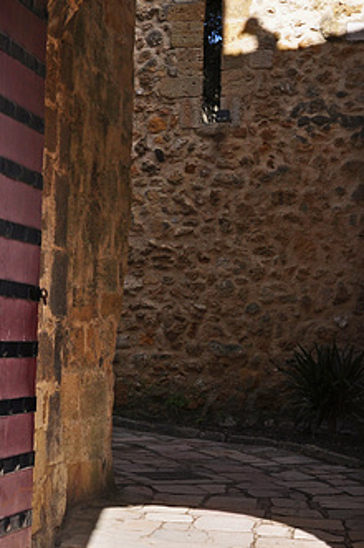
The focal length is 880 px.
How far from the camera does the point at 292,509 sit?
495 cm

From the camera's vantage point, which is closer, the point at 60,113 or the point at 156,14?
the point at 60,113

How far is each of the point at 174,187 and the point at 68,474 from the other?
4072 mm

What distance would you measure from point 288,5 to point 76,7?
4164 millimetres

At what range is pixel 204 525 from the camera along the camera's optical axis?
4.57 m

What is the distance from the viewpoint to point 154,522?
465cm

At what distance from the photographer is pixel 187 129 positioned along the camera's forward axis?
8.20m

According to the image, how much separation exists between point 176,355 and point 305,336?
1215mm

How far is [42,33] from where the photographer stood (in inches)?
137

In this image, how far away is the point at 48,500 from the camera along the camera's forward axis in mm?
4134

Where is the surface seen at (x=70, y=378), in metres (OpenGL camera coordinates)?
(-0.57, -0.53, -4.55)

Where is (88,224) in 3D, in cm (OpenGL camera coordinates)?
(-50, 27, -474)

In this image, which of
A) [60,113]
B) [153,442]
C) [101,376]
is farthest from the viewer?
[153,442]

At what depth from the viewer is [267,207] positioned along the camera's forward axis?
7.94 meters

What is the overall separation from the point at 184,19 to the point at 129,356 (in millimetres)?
3207

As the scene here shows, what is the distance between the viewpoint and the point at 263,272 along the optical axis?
7922 millimetres

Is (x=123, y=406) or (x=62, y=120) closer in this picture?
(x=62, y=120)

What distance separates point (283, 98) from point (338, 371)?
8.28ft

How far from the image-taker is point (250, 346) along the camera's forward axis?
7915 millimetres

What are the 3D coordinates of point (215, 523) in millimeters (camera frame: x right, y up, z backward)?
(178, -1297, -4585)

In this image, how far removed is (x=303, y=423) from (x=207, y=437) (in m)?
0.84

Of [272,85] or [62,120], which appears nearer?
[62,120]

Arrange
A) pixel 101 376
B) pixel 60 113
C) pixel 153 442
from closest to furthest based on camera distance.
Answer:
pixel 60 113, pixel 101 376, pixel 153 442
